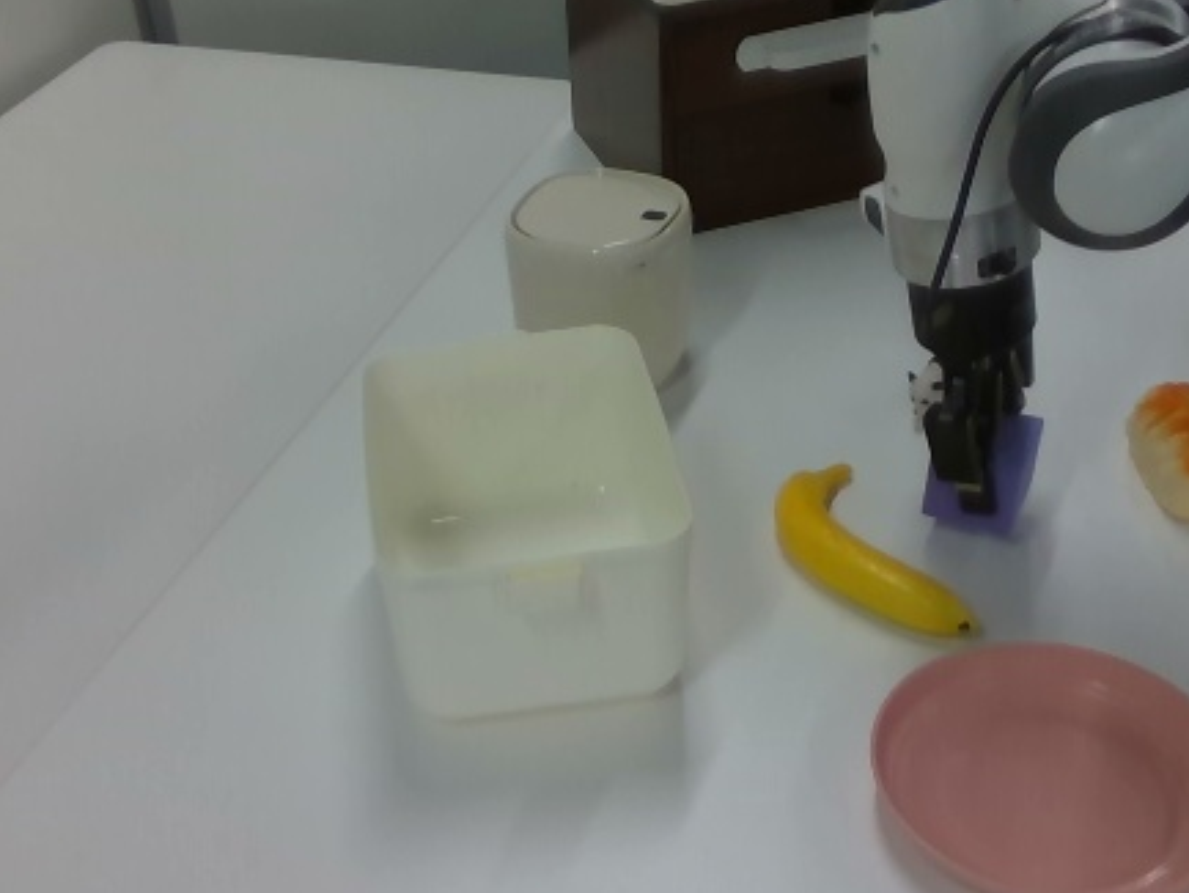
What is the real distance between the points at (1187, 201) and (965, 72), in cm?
14.1
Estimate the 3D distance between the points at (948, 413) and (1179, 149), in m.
0.243
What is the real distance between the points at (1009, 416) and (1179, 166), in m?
0.308
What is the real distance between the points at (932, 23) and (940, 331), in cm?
19.9
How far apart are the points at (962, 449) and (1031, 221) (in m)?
0.144
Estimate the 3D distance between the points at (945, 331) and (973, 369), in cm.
3.1
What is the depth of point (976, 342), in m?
1.008
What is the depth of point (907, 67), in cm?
91.3
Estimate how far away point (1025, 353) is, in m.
1.101
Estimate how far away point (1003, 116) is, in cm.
92.6
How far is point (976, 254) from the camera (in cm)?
96.7
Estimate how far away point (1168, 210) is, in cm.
83.9
